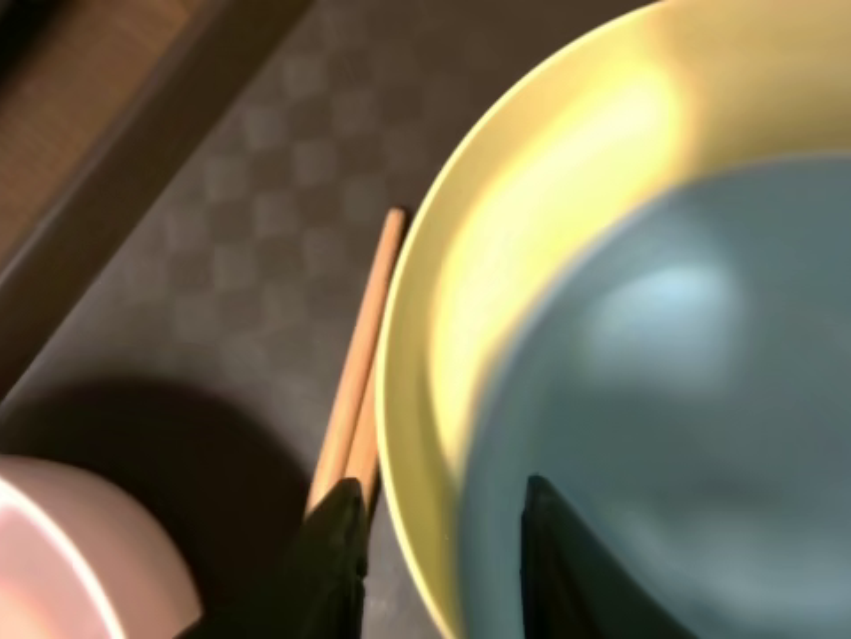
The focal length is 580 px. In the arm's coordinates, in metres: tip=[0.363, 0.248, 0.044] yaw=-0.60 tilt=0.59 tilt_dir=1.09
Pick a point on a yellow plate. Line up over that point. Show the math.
Yellow plate: pixel (708, 86)
Where the gripper would land: (445, 500)
Error right in the picture: about 0.059 m
Error up in the picture: about 0.093 m
Picture right, in the arm's axes = (cos(yaw), sin(yaw)) = (cos(-0.60), sin(-0.60)) = (0.825, -0.565)
Picture up, in the arm's axes = (-sin(yaw), cos(yaw)) = (0.565, 0.825)
Move = error right * picture right + error up * picture up = 0.059 * (0.825, -0.565) + 0.093 * (0.565, 0.825) = (0.101, 0.043) m
New position = tip + move = (0.363, 0.248) + (0.101, 0.043) = (0.464, 0.291) m
Distance to move = sqrt(0.101^2 + 0.043^2) = 0.110 m
Lined up already (within 0.02 m)? 0.110 >= 0.02, so no
